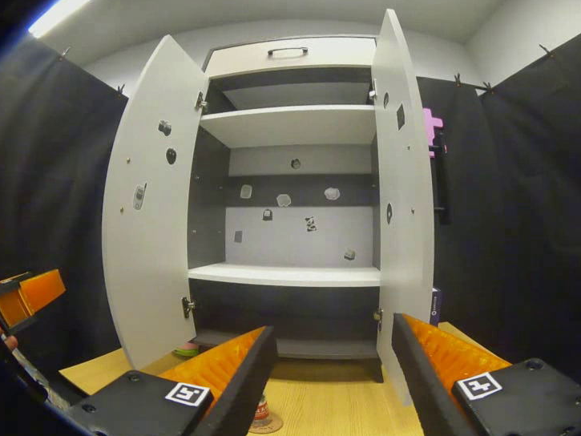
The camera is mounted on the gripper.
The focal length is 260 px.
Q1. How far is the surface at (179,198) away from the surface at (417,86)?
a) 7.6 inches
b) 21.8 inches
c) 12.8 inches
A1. b

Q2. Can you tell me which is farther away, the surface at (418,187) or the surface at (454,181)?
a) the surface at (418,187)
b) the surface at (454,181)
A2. b

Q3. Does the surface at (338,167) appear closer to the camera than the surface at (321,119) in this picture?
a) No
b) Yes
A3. a

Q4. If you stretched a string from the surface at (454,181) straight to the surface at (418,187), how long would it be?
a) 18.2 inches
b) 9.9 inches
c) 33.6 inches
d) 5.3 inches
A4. c

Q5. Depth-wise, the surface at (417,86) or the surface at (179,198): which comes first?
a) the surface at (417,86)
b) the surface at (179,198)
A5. a

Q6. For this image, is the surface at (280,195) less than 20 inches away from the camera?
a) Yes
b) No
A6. b

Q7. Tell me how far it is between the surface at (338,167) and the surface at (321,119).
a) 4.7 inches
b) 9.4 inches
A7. b

